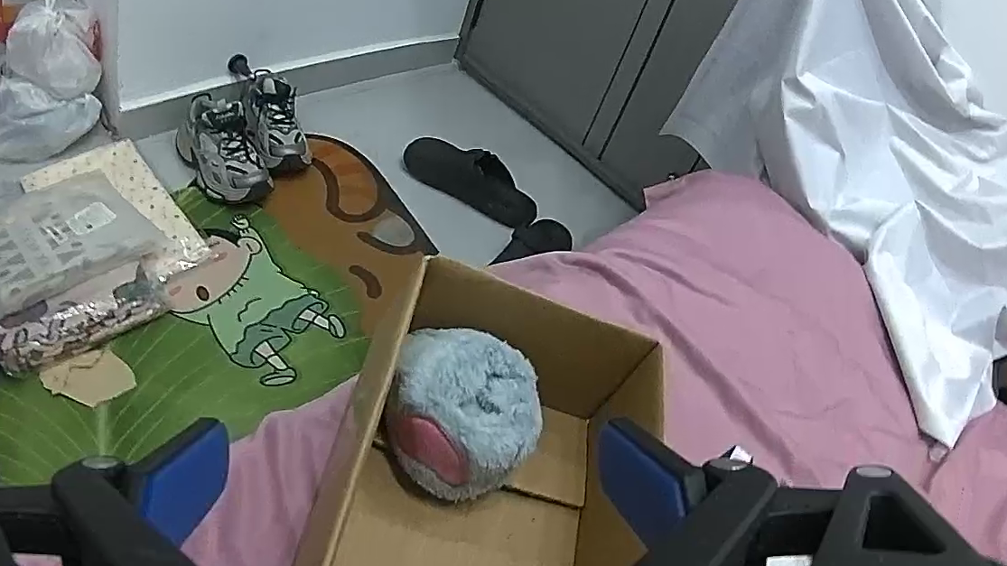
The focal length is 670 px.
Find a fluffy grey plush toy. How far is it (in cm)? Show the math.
Position in the image: (465, 416)
Edges: (444, 499), (484, 333)
Size in pixels = sqrt((484 - 444)**2 + (499 - 333)**2) = 171 px
Physical size ~ 9.3 cm
Depth = focal length * physical size / size in pixels = 670 * 9.3 / 171 = 36.4 cm
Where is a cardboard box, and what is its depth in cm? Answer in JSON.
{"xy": [545, 542], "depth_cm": 36.0}
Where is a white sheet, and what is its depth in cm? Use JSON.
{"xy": [831, 87], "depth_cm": 66.0}
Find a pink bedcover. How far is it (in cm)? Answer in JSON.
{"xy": [766, 319], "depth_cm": 54.0}
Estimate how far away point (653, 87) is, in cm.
129.7
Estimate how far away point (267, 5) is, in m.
1.216
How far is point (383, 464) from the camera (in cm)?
37.3
